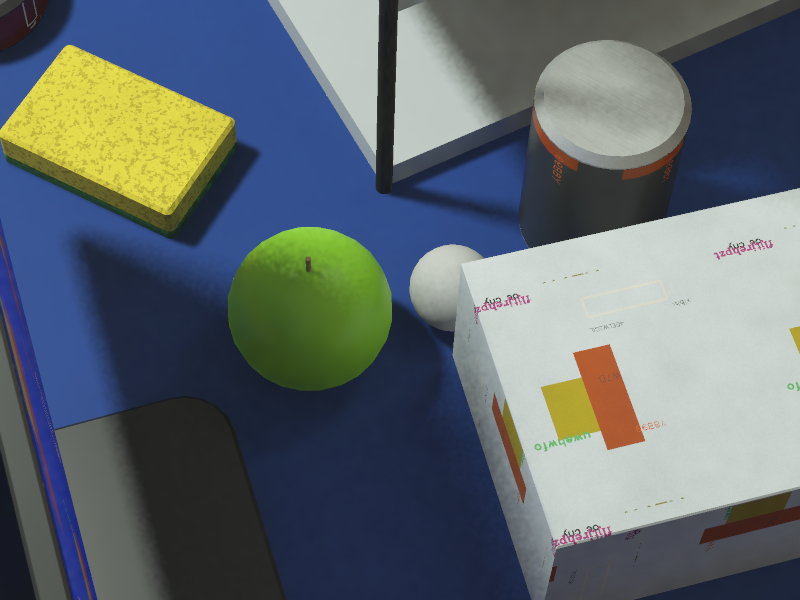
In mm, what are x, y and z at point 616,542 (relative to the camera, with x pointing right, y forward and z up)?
(93, 838, -104)

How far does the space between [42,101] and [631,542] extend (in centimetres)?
39.0

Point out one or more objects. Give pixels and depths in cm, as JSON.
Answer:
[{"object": "can", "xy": [602, 142], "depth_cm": 90.4}]

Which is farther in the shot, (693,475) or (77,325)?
(77,325)

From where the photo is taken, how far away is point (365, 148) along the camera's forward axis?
3.354 ft

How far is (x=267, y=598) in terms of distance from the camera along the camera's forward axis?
89.5 cm

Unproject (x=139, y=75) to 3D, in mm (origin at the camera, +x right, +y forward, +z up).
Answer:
(-140, 1053, 121)

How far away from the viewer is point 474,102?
1028 millimetres

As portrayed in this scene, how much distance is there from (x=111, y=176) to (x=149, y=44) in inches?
4.21

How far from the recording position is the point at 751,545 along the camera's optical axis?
0.89 meters

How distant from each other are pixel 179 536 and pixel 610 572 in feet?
0.66

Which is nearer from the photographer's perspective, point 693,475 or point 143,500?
point 693,475

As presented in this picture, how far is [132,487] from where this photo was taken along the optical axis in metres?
0.92

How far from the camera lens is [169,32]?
1068 millimetres

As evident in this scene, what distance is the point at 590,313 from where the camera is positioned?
0.88 m

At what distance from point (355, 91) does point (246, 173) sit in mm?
72

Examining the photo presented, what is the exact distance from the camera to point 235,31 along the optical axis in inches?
42.09

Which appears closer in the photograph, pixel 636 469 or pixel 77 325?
pixel 636 469
